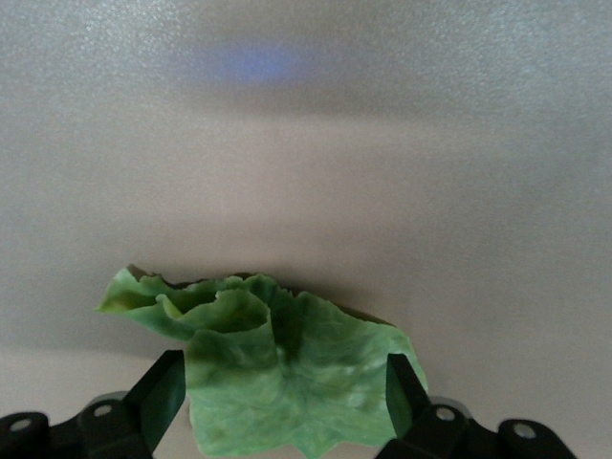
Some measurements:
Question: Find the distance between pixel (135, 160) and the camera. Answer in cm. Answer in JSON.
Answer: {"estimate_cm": 12.3}

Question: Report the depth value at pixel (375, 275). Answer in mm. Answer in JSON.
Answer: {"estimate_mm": 149}

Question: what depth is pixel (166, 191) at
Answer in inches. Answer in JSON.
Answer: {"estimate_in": 5.1}

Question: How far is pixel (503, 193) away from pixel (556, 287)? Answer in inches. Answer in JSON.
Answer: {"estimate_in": 2.2}

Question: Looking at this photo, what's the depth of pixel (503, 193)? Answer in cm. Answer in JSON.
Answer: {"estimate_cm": 13.6}

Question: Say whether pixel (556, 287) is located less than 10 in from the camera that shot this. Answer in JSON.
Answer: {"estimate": true}

